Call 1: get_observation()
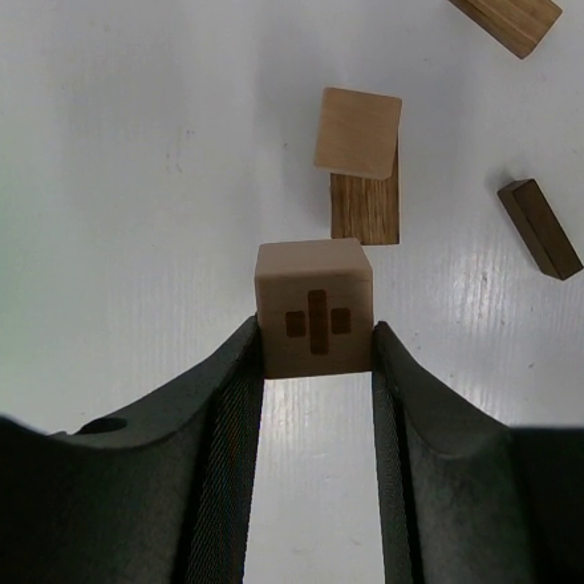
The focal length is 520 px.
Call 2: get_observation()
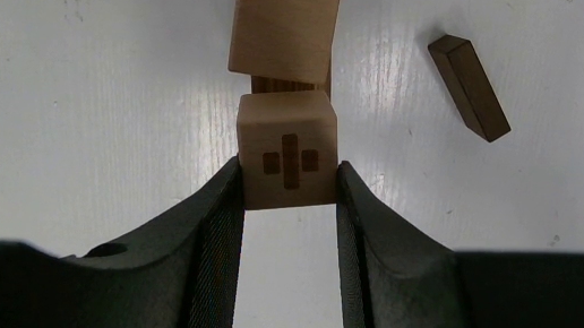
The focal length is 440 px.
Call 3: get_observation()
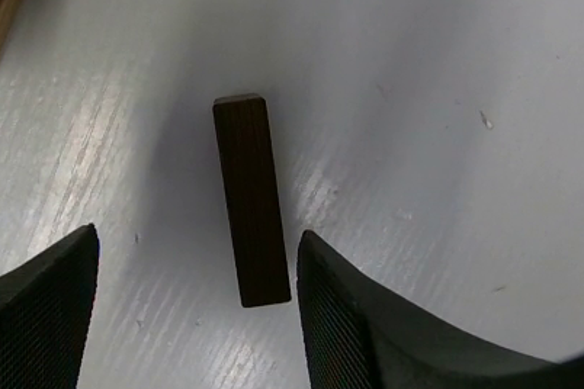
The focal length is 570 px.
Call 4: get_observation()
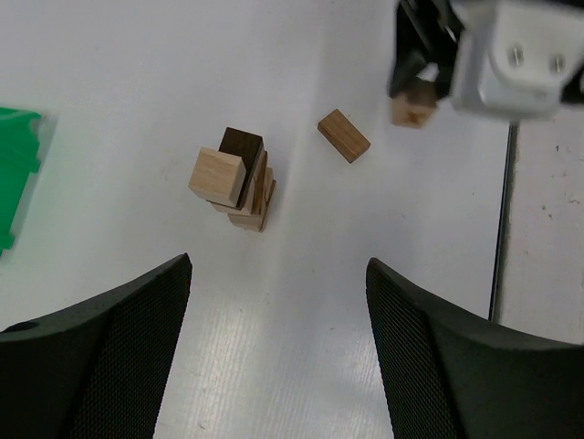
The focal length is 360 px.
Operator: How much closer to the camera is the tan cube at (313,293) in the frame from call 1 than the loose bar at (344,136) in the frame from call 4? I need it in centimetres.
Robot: 28.1 centimetres
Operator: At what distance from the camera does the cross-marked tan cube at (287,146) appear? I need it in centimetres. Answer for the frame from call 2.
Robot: around 13.1 centimetres
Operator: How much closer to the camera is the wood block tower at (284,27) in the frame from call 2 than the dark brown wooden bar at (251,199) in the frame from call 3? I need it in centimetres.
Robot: 3.1 centimetres
